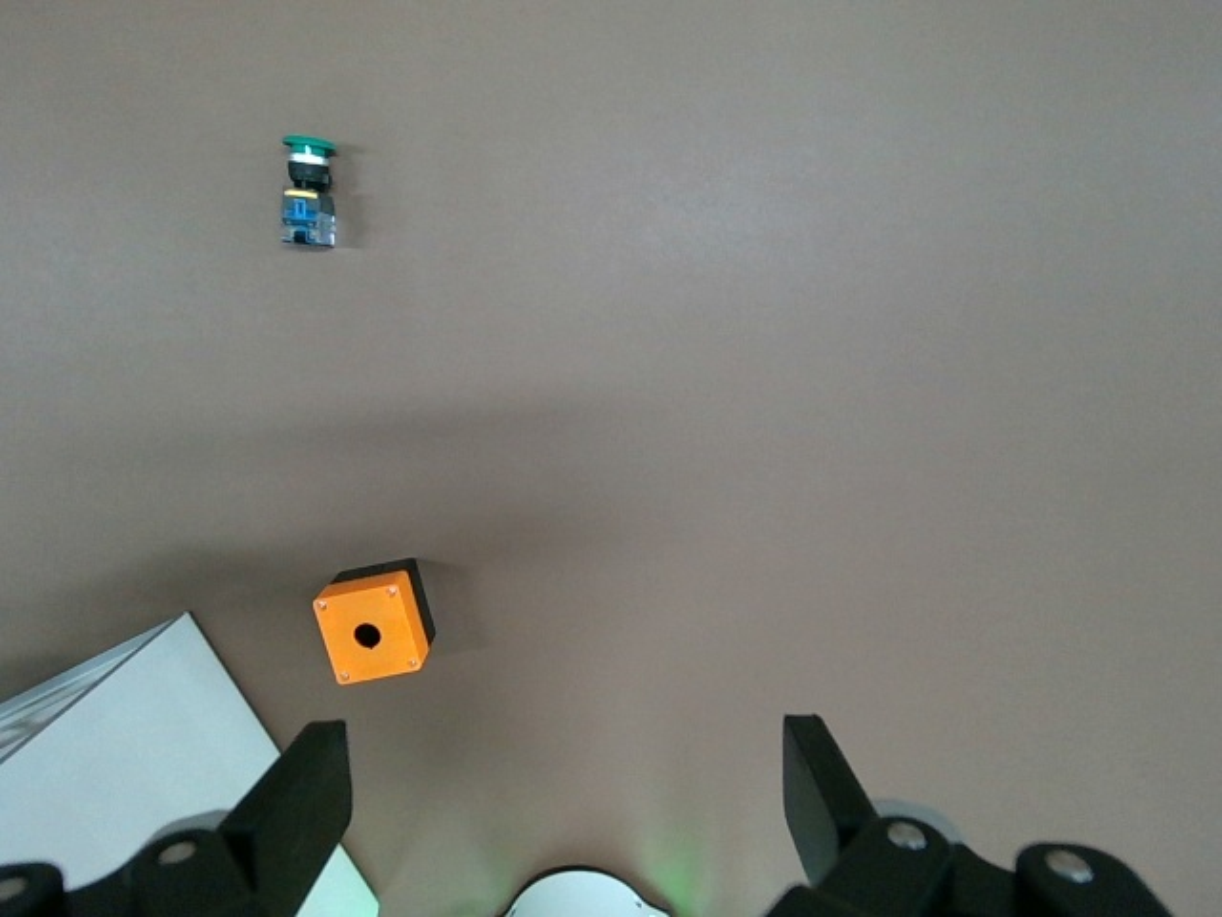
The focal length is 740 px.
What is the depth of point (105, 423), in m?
0.623
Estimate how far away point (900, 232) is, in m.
0.605
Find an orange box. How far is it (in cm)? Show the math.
Position in the image: (375, 621)
Endpoints: (361, 567), (388, 675)
Apparent size = √((388 - 361)² + (675 - 567)²) = 111 px
Real size ≈ 9.5 cm
Distance = focal length × real size / apparent size = 740 × 9.5 / 111 = 63.3 cm
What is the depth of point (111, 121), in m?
0.571
